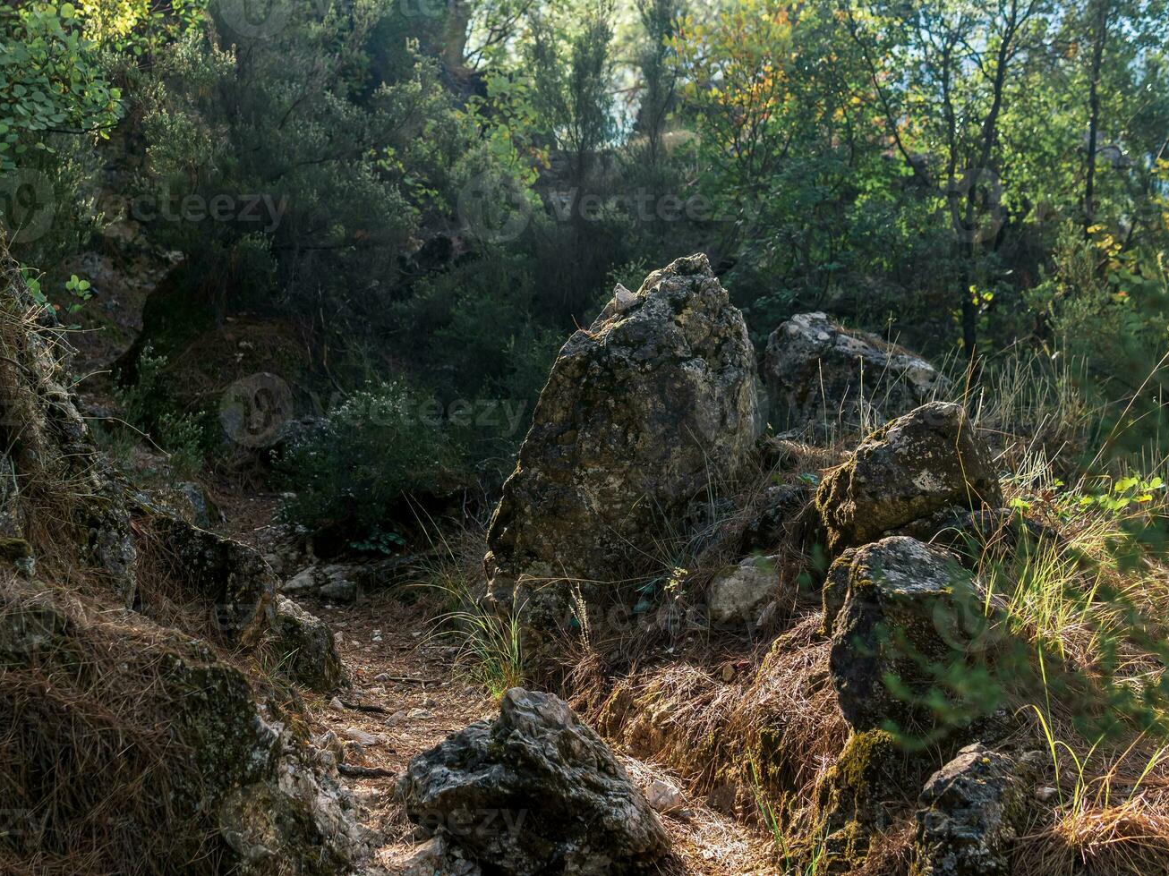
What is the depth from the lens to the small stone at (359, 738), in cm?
419.9
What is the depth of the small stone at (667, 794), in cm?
374.6
